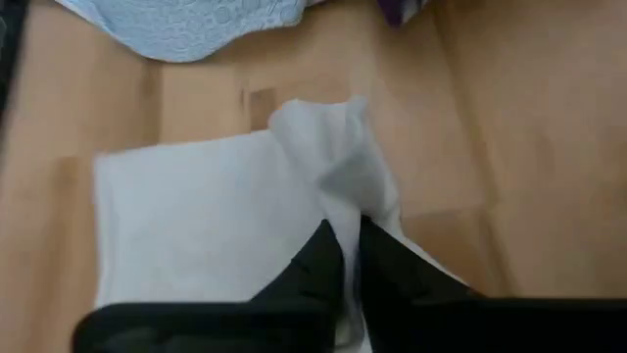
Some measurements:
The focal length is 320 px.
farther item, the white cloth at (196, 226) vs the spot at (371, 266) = The white cloth at (196, 226)
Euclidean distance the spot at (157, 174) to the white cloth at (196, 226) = 25 mm
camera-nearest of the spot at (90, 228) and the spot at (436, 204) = The spot at (436, 204)
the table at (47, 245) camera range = 113 mm
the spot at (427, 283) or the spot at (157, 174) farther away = The spot at (157, 174)
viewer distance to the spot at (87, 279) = 110 mm
